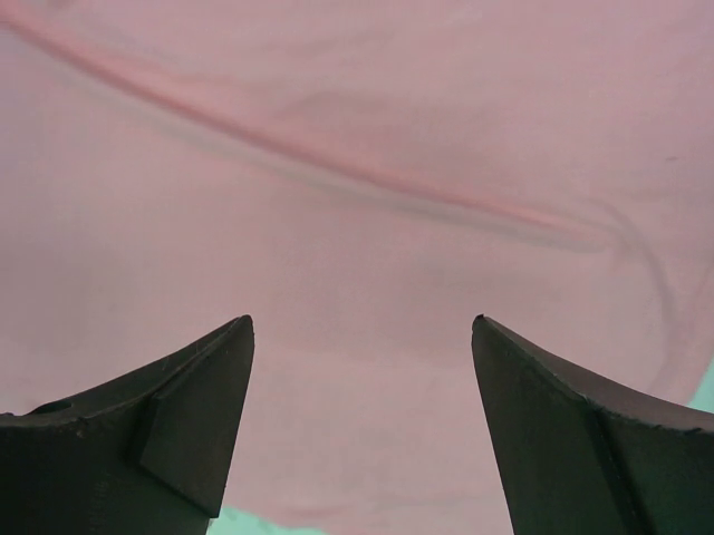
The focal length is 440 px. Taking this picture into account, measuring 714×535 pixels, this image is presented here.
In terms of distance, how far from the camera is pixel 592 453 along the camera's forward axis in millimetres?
70

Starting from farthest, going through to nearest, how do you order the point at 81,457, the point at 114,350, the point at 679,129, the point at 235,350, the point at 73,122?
1. the point at 114,350
2. the point at 73,122
3. the point at 679,129
4. the point at 235,350
5. the point at 81,457

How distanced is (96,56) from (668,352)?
0.371 metres

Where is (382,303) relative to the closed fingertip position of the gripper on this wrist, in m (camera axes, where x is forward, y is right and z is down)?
(0.118, 0.011, 0.000)

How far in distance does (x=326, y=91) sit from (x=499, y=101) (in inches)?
3.60

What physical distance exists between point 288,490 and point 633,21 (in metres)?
0.355

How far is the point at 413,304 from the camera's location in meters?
0.265

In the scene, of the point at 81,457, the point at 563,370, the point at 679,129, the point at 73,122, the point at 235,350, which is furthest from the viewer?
the point at 73,122

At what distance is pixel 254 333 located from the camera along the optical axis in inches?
11.24

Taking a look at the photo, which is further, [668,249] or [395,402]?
[395,402]

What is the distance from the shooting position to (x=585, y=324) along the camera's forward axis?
25.4 cm

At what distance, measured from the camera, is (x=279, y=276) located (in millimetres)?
272

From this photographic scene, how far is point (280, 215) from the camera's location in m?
0.260

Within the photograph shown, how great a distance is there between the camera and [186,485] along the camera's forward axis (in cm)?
9.4

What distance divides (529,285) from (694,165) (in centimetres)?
10.1

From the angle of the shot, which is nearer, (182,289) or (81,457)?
(81,457)

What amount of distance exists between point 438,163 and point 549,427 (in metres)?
0.177

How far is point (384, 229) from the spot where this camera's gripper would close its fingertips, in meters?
0.114

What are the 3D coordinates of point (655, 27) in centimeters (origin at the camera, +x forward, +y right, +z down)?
(20.7, 13.8, -11.8)

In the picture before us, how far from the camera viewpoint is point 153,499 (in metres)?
0.079

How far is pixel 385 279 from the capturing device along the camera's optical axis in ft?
0.862

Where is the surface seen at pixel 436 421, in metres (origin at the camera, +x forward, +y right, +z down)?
(0.286, 0.046, 0.096)

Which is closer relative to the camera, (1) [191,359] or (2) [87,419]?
(2) [87,419]

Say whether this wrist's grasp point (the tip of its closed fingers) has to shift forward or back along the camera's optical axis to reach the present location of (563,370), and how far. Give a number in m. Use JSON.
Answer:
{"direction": "back", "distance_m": 0.054}

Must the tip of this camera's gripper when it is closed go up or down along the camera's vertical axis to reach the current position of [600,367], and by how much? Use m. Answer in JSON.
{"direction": "down", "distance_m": 0.038}

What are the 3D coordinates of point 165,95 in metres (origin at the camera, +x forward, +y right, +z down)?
(0.249, -0.114, -0.102)

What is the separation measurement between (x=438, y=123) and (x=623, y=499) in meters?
0.204
